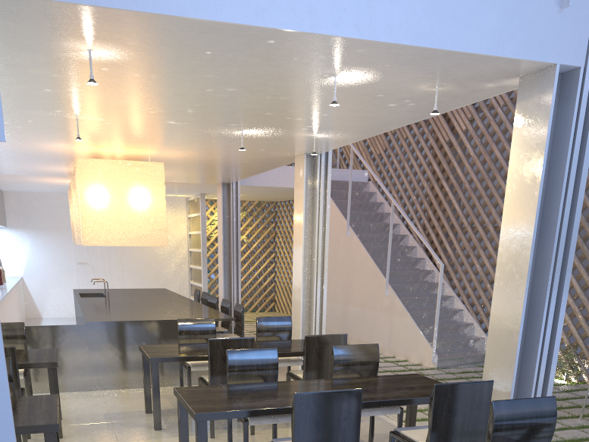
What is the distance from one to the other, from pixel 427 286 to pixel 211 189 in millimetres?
2289

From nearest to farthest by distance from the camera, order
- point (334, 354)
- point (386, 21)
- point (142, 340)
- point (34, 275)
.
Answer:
point (386, 21) < point (334, 354) < point (142, 340) < point (34, 275)

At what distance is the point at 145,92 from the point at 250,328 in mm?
3990

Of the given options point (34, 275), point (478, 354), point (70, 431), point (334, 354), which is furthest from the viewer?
point (34, 275)

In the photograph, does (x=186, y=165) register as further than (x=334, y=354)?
Yes

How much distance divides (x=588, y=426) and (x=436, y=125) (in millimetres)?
2981

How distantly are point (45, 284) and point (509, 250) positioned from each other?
5748 mm

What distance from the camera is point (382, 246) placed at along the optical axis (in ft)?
16.8

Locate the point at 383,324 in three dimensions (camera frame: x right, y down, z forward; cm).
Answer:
(67, 72, 470)

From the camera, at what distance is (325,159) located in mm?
3742

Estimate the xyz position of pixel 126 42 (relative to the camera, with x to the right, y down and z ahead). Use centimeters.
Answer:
(-41, -40, 177)

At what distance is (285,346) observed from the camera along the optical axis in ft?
9.59

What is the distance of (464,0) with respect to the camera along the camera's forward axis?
183cm

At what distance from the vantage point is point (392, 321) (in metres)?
4.60

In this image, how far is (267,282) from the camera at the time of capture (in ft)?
25.2

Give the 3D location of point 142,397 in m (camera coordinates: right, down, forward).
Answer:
(-0.79, 0.87, 3.16)

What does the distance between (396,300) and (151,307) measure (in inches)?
67.5

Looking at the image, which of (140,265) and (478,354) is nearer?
(478,354)

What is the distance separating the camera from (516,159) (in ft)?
6.66

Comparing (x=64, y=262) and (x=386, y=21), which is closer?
(x=386, y=21)

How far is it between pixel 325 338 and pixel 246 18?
135cm

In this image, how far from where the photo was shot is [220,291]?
545 centimetres

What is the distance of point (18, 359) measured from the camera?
8.05 feet
